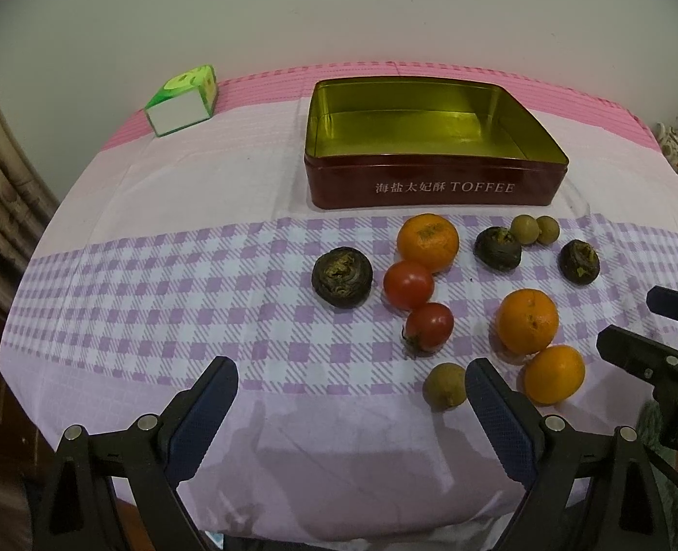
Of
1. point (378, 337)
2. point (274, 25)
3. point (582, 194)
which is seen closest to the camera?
point (378, 337)

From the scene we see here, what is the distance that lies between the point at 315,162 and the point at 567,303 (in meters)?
0.218

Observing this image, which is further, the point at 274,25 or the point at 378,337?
the point at 274,25

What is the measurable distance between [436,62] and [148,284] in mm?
576

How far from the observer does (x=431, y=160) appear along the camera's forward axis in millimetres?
199

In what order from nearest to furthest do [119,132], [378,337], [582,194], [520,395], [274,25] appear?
[520,395] → [378,337] → [582,194] → [274,25] → [119,132]

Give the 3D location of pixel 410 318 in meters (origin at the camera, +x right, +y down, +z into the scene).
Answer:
(0.041, 0.024, 0.167)

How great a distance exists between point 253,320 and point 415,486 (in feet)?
0.476

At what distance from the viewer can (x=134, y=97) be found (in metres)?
0.460

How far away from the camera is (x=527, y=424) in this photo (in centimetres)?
6.3

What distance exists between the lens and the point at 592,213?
0.211m

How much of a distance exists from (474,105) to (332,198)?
0.250 m

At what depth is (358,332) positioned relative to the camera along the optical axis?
18.4 centimetres

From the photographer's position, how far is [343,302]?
184mm

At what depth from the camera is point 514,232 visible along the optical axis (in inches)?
7.94

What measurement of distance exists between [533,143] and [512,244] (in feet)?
0.518

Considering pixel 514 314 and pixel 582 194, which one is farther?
pixel 582 194

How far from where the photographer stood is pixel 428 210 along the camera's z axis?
23.4cm

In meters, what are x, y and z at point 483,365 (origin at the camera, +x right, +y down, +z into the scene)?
(0.054, 0.034, 0.098)

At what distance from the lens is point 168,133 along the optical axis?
0.370 m

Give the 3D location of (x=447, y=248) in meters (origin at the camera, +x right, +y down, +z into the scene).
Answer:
(0.069, -0.017, 0.179)

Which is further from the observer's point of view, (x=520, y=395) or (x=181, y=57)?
(x=181, y=57)

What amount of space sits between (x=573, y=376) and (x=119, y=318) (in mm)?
334
